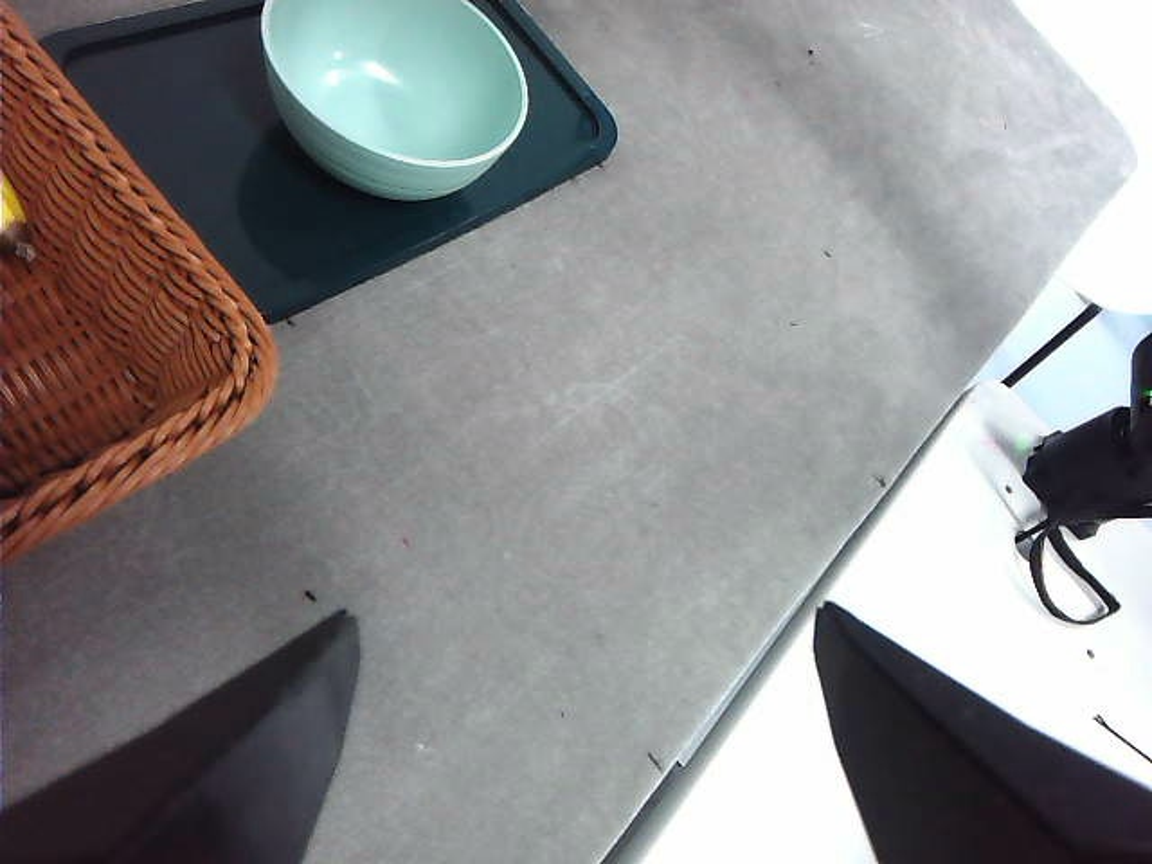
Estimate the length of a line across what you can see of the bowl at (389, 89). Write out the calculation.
Real size ≈ 11.6 cm
Edge pixels: (274, 100), (528, 100)
Size in the image = 528 - 274 = 254 px
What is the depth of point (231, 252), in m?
0.362
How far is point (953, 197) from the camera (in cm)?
64.0
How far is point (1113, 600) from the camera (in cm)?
51.7
